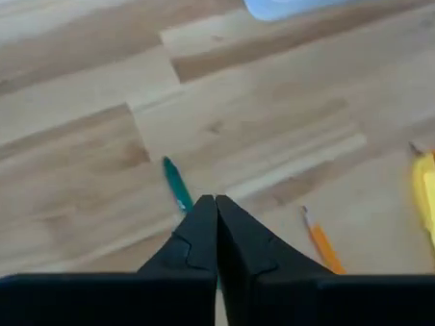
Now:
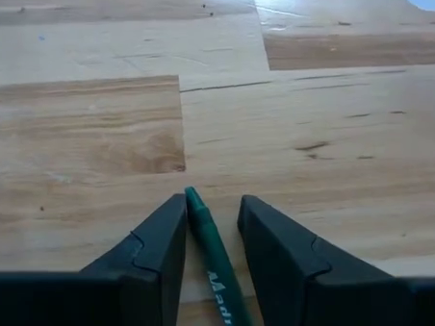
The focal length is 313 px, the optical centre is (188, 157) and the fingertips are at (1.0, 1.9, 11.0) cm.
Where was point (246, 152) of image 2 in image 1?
[179, 139]
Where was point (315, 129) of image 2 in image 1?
[213, 114]
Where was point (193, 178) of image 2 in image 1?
[156, 162]
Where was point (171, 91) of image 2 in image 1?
[125, 115]
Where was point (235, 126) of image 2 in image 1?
[168, 125]
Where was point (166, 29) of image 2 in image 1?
[109, 71]
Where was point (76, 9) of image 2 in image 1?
[41, 71]
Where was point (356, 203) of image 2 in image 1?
[243, 153]
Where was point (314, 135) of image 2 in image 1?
[214, 118]
